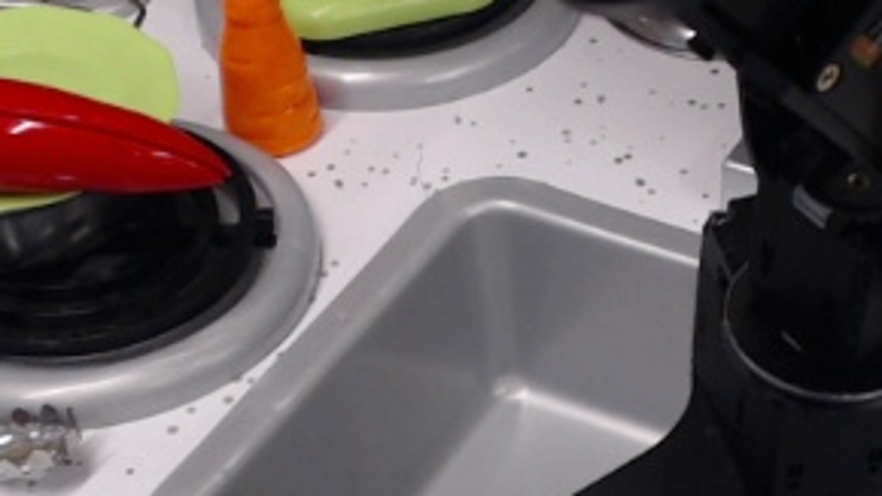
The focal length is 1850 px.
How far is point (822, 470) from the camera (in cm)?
35.6
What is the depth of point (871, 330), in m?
0.323
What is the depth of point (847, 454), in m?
0.355
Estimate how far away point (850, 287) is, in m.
0.314
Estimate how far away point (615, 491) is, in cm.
36.8
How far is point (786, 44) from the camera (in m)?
0.262
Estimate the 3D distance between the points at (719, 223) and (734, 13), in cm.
11.2
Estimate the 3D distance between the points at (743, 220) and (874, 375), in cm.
4.8
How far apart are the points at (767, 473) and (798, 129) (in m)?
0.069
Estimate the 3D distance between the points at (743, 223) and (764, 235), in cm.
3.1
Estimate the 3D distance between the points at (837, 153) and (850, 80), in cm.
5.3
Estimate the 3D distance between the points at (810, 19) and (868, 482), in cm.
12.5
